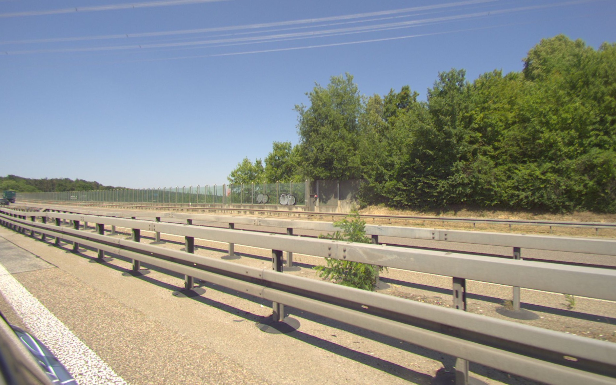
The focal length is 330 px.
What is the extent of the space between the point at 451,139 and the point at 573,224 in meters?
9.54

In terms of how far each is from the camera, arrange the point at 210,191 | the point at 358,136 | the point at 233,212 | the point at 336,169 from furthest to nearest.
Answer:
the point at 210,191, the point at 233,212, the point at 358,136, the point at 336,169

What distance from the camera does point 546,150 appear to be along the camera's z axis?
23.5 metres

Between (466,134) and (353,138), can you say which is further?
(353,138)

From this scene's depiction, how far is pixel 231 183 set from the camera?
43.7 m

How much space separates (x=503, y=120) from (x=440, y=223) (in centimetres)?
892

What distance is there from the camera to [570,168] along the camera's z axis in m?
21.8

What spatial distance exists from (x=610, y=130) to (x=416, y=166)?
12.6m

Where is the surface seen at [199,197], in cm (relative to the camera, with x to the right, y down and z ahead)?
(-1511, 72, 4498)

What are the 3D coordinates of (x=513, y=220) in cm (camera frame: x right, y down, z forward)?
(1247, 164, 2014)

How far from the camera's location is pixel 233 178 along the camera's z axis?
144ft

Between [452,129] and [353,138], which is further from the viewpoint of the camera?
[353,138]

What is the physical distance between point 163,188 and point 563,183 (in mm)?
49416

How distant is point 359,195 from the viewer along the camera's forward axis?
104ft

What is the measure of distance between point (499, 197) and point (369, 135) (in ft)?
45.9

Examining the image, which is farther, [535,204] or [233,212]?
[233,212]

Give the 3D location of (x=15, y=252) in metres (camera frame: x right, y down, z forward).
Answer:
(-8.23, 1.62, 9.00)

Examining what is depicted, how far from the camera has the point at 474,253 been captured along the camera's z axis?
386 inches

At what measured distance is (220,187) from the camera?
41.5m

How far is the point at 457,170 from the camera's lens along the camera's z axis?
25346 millimetres

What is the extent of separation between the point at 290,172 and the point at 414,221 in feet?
65.6

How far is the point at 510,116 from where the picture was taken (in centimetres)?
2546

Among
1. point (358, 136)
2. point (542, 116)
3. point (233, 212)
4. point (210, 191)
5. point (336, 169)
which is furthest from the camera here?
point (210, 191)
